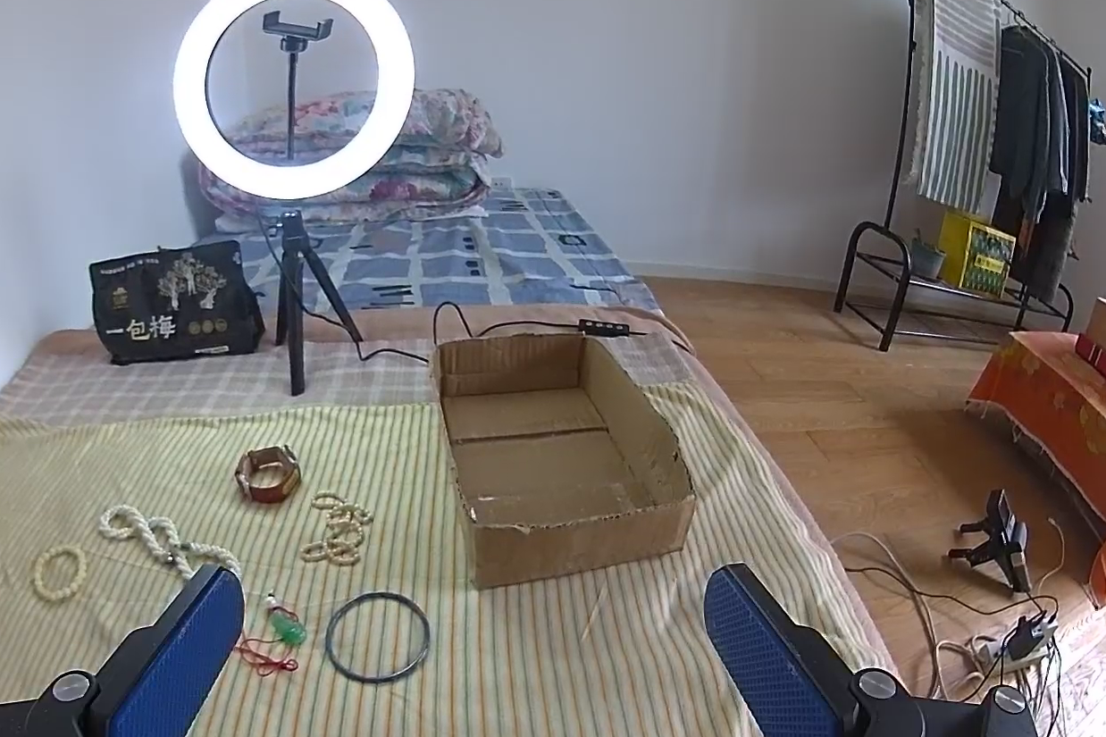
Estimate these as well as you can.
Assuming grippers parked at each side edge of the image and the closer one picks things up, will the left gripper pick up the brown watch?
Yes
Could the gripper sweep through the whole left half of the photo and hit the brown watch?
Yes
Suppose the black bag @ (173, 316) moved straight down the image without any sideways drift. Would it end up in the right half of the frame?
No
